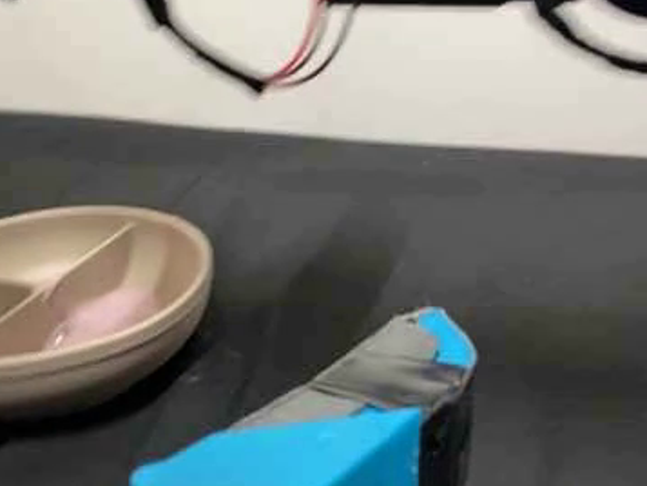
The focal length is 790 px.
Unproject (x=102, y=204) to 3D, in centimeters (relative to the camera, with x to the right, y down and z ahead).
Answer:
(-16.8, -3.0, 60.4)

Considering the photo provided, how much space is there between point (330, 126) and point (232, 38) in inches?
4.40

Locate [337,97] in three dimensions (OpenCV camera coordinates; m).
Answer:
(0.012, -0.126, 0.681)

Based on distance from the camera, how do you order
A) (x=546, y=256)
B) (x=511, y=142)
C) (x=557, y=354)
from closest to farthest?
(x=557, y=354) < (x=546, y=256) < (x=511, y=142)

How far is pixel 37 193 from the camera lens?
0.624 meters

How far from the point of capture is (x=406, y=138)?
68.1 centimetres

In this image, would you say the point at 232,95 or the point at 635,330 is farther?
the point at 232,95

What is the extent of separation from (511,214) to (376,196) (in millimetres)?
101

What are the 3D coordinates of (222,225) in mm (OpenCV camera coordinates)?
(-72, -12, 562)

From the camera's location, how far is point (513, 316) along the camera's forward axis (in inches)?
17.73

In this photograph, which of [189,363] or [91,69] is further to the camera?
[91,69]

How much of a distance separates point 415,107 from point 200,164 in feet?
0.611

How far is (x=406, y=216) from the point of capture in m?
0.559

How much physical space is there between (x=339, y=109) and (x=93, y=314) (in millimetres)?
319

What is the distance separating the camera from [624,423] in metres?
0.373

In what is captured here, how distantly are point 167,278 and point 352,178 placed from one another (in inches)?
8.04

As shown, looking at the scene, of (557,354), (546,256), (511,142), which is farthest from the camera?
(511,142)

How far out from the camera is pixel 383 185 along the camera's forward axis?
607mm

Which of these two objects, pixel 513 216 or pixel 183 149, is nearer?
pixel 513 216

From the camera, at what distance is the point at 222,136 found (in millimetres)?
706

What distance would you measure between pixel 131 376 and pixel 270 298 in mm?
117

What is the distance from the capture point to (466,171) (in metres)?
0.622

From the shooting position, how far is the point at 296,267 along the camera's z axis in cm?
50.8
